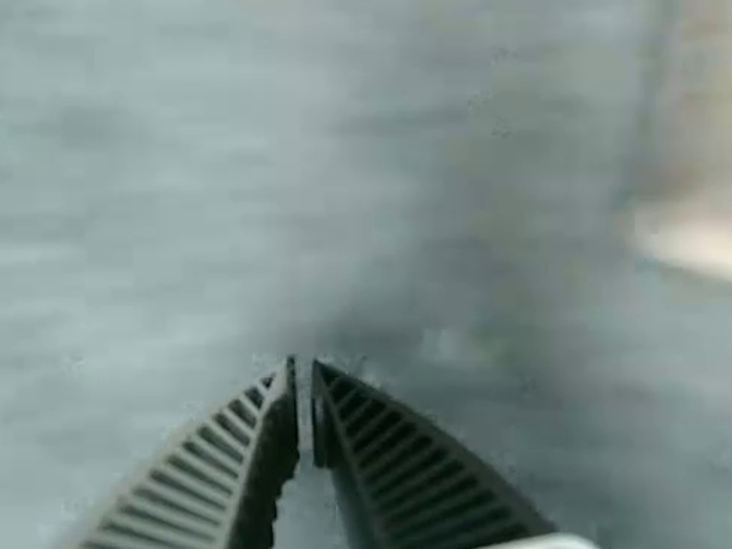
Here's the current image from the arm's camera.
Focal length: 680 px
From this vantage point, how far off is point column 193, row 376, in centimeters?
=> about 14.3 centimeters
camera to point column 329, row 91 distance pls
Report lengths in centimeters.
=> about 14.7 centimeters
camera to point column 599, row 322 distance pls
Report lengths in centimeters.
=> about 14.3 centimeters
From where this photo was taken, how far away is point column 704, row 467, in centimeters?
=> about 14.2 centimeters
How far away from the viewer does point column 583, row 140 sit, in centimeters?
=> about 14.6 centimeters
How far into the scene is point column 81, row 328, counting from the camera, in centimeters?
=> about 14.4 centimeters
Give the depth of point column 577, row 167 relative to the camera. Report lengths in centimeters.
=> about 14.6 centimeters
